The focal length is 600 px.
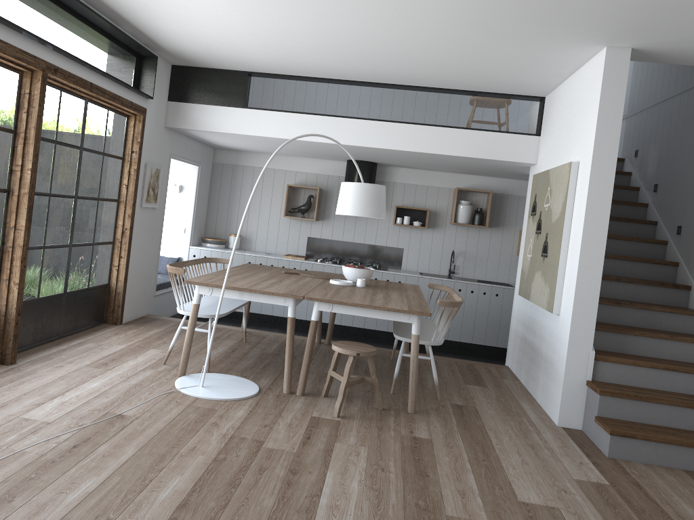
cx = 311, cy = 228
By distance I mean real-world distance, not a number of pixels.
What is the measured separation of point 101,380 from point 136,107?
9.27 ft

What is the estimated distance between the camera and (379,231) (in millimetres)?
8291

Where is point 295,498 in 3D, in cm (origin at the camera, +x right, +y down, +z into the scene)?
(-8, 129, 286)

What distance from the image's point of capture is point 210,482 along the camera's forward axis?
292 cm

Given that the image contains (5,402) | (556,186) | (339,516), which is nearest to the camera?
(339,516)

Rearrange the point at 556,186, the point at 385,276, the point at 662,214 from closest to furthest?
1. the point at 556,186
2. the point at 662,214
3. the point at 385,276

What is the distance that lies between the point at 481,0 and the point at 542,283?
8.29ft

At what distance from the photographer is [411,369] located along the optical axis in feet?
14.4

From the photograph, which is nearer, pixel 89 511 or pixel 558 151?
pixel 89 511

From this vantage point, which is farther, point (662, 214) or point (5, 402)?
point (662, 214)

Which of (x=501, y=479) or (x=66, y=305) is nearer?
(x=501, y=479)

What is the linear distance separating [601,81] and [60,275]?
15.3 feet

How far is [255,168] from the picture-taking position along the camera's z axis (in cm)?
852

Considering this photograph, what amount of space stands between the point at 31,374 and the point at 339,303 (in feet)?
7.38

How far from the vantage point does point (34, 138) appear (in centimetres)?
436

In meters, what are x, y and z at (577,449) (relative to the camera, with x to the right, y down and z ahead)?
(1.77, 1.49, 4.00)

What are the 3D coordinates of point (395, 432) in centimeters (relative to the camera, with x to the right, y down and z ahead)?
(55, 134, 394)

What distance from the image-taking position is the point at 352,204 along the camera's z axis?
5133 mm

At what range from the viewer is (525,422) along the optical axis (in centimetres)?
447

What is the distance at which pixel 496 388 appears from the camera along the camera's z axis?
5.36m

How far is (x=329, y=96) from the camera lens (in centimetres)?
654

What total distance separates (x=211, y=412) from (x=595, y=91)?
12.0ft

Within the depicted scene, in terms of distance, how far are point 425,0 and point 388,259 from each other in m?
4.76
